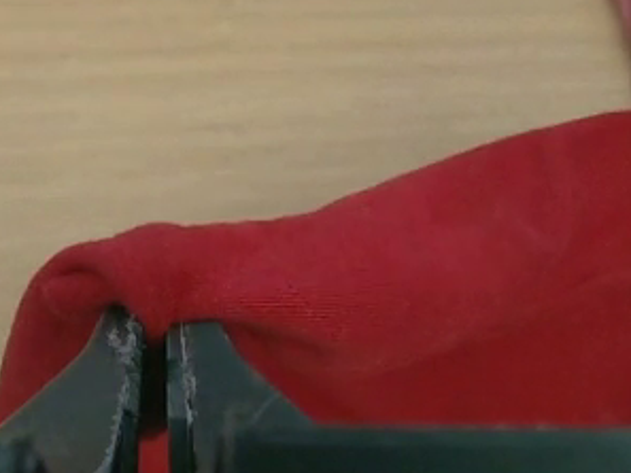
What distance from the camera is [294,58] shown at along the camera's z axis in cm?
61.2

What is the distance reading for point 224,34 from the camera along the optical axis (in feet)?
1.994

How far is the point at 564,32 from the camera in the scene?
67.7 cm

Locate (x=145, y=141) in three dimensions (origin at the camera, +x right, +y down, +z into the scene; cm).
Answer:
(-11.6, -6.5, 55.6)

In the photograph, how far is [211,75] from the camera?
590 mm

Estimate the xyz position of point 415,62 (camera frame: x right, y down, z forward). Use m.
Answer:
(0.072, -0.130, 0.634)

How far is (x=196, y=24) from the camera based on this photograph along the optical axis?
0.606 meters

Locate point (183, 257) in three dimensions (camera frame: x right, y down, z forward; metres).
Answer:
(-0.023, 0.004, 0.142)

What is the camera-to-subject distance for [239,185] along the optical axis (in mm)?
558

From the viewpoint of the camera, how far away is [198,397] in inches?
3.76

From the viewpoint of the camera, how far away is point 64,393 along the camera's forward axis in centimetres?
9.4

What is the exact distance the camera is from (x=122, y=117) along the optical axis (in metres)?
0.559
